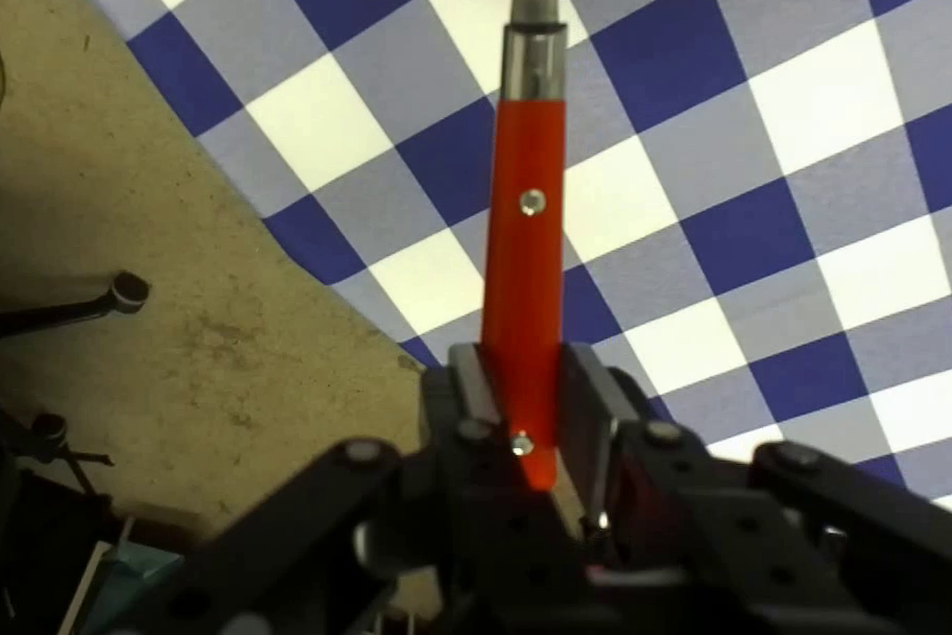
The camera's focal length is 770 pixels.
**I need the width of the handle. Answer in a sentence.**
From the image, the width of the handle is estimated at 1.5 centimeters.

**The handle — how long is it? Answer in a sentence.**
The estimate for the length of the handle is 6.8 centimeters.

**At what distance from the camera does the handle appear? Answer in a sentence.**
The distance between the lens and the handle is 15.5 centimeters.

